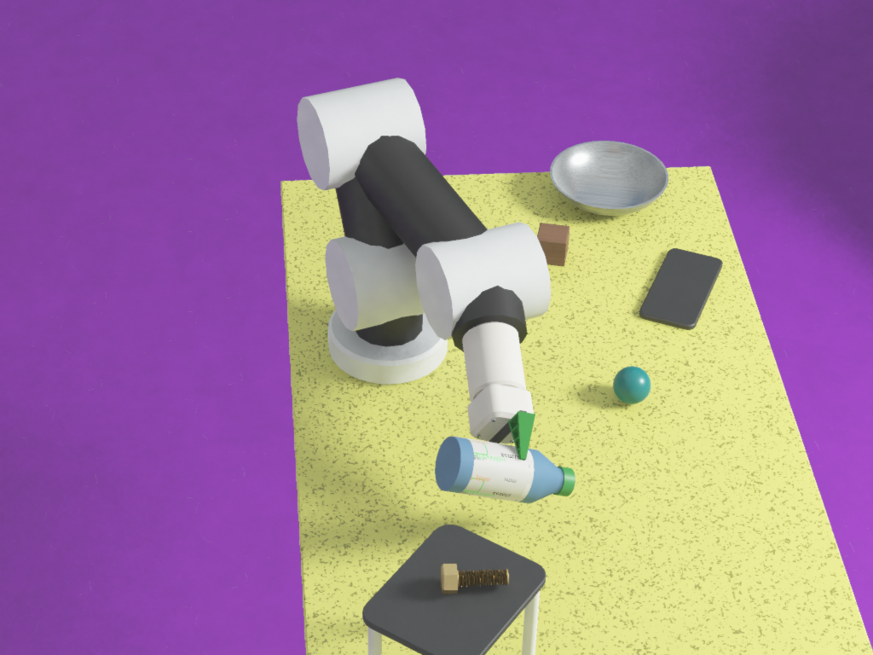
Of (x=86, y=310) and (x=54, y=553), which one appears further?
(x=86, y=310)

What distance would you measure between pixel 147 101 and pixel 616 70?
99.5cm

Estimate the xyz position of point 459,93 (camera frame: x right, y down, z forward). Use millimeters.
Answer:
(47, -489, 4305)

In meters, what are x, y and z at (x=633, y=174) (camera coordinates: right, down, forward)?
(0.253, -0.197, 2.653)

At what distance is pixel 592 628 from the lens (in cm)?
205.6

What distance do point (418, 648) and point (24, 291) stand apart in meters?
2.071

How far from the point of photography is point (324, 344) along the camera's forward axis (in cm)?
239.1

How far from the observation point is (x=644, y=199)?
261.1cm

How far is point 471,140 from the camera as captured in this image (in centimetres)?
417.1

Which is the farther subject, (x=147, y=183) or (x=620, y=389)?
(x=147, y=183)

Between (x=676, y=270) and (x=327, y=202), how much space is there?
0.451 m

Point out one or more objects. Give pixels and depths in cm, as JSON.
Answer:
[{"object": "ball", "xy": [632, 385], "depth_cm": 229.2}, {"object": "block", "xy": [554, 242], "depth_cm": 249.3}]

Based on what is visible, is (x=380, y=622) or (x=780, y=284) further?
(x=780, y=284)

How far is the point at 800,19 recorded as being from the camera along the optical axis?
456.9cm

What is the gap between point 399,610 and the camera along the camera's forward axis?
189.3 cm

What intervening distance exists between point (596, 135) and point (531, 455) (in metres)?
2.184

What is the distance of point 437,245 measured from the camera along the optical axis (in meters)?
2.189

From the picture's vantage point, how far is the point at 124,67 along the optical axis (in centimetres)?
435.4
